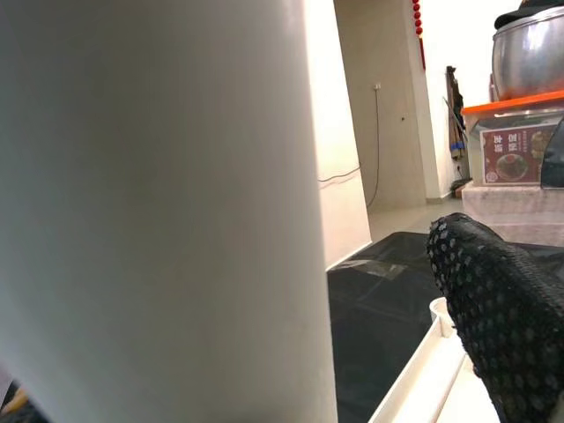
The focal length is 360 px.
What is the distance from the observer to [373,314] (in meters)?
0.585

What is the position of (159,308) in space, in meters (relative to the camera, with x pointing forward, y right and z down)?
(0.064, -0.022, 0.018)

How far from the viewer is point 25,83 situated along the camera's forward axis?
6.0 cm

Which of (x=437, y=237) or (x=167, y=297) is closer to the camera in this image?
(x=167, y=297)

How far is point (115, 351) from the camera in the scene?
0.065 metres

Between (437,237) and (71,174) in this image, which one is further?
(437,237)

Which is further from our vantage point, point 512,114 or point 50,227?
point 512,114

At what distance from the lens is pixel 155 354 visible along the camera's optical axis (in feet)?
0.218

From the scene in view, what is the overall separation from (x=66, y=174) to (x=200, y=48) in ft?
0.106

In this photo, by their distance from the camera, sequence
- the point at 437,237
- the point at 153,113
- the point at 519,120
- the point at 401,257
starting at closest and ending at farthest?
the point at 153,113 → the point at 437,237 → the point at 401,257 → the point at 519,120

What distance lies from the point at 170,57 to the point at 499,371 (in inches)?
3.25

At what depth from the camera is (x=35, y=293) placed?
0.223ft

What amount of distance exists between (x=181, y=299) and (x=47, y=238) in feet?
0.087

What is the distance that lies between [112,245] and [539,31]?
135.5 cm

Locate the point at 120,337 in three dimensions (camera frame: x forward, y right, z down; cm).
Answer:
(6.4, -2.9, 2.4)

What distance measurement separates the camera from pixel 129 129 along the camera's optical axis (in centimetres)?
6.1

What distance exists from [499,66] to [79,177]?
55.15 inches

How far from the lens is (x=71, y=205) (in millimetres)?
63

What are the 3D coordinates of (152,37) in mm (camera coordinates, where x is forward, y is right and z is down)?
(60, -22, -29)

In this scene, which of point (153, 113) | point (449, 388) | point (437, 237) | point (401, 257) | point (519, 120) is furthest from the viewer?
point (519, 120)

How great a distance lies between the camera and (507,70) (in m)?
1.140

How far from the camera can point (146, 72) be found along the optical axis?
61 mm

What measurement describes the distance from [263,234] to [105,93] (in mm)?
37
